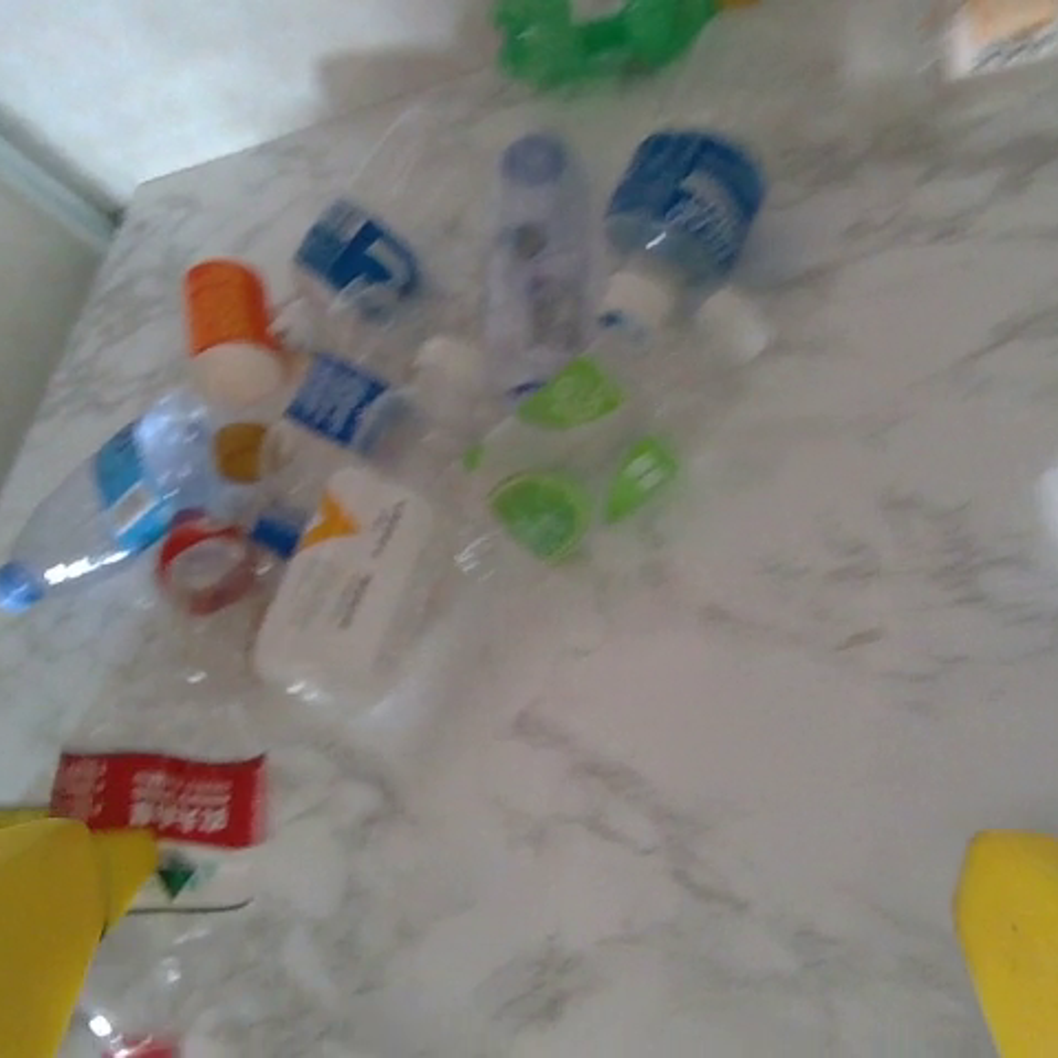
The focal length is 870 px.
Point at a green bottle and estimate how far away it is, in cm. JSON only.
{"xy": [552, 45], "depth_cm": 50.2}
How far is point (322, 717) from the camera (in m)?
0.445
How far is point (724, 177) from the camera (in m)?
0.381
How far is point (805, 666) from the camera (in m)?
0.332
